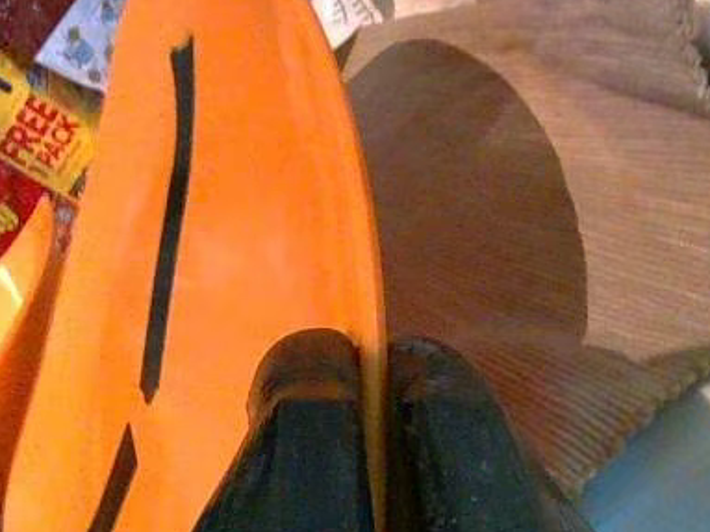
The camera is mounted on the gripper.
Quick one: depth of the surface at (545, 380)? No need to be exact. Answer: 14 cm
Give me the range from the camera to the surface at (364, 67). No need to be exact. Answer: 27 cm
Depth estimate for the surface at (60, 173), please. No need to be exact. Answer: 45 cm
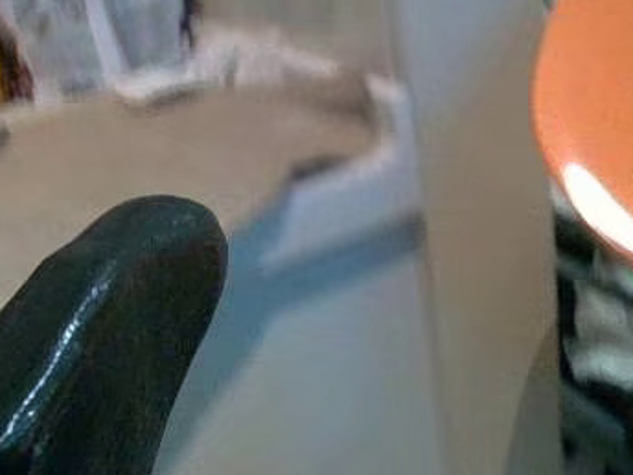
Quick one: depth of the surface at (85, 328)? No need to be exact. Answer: 7 cm
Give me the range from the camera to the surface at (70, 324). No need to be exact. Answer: 7 cm
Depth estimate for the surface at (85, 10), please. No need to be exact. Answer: 65 cm
